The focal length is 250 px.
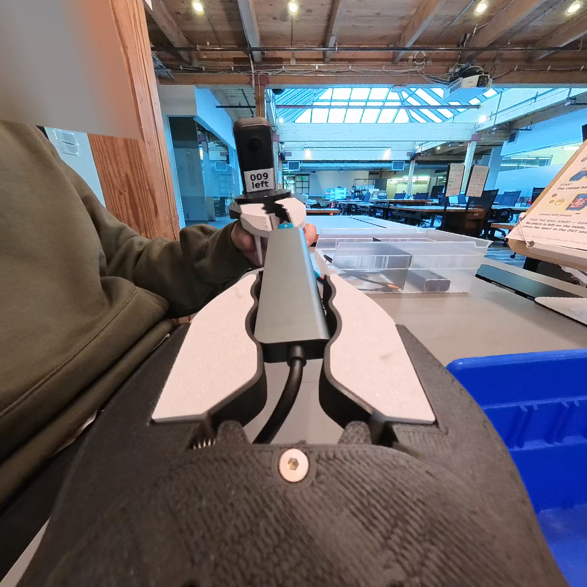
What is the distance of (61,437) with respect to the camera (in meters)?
0.20

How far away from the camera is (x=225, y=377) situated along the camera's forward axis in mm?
72

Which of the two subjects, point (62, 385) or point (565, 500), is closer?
point (565, 500)

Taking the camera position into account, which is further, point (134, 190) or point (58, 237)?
point (134, 190)

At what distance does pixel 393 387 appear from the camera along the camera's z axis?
0.07 m

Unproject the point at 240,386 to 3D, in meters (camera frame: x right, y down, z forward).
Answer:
(-0.015, 0.026, 0.070)

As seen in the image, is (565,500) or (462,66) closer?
(565,500)

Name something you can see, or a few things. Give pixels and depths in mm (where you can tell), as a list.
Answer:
- grey USB hub (290, 295): 104 mm
- sign board (552, 216): 389 mm
- clear tray (403, 251)

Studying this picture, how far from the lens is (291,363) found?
0.08 metres

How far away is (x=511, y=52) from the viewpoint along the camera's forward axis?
4.20 metres

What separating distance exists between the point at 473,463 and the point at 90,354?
29.0 centimetres

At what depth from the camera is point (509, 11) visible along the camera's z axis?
3.47 m

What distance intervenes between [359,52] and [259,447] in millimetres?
6113

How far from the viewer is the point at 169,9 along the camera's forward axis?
346.8 centimetres

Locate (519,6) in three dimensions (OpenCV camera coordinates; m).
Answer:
(3.044, -3.868, 3.320)

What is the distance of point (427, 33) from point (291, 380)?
6.19m

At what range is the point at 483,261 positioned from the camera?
0.73 m

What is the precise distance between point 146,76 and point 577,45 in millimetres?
6993
